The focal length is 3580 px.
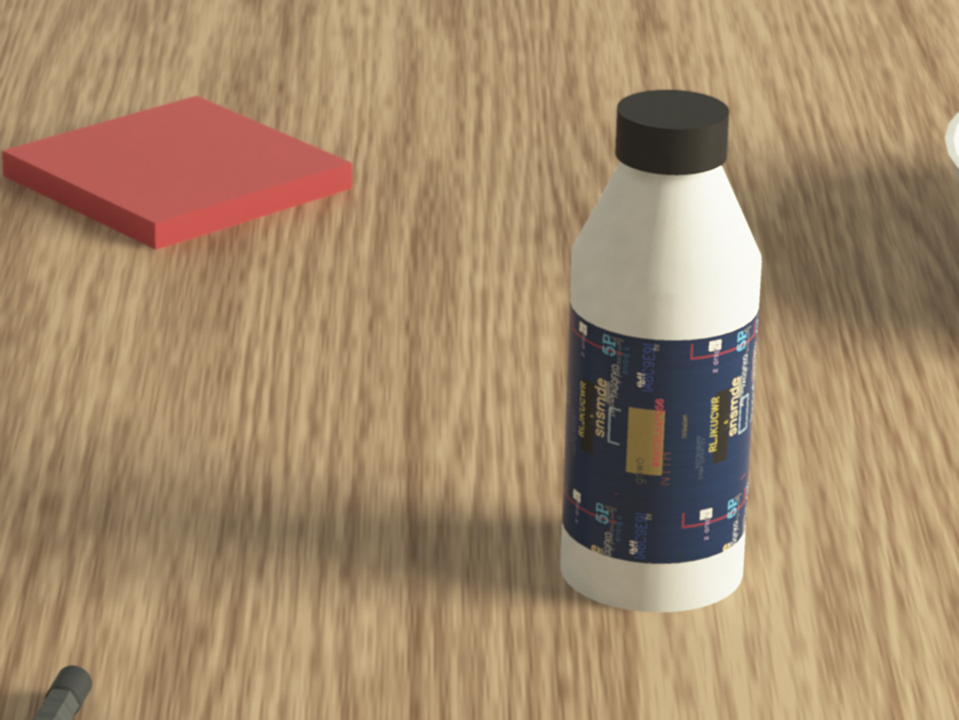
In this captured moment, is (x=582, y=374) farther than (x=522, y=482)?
No

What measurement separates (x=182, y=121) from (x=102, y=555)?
319mm

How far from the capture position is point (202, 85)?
1.356 metres

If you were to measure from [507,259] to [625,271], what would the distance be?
0.263m

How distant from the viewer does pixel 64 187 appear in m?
1.240

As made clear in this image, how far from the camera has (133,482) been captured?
1050 mm

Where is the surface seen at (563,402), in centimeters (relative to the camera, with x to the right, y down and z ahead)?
(2.6, 1.3, 110.7)

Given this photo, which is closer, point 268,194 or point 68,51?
point 268,194

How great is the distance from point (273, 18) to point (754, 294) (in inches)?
19.90

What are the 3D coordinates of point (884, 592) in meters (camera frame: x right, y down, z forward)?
(0.113, 0.065, 0.998)

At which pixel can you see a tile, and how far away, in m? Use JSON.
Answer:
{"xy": [177, 171], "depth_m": 1.248}

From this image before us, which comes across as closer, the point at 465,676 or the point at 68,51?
the point at 465,676

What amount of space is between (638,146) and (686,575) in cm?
12.3

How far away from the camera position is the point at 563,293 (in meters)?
1.184

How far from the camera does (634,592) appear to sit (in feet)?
3.224

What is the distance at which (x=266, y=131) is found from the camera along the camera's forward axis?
128.6 cm

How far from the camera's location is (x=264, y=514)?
1.033m

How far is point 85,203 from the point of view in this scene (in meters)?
1.233
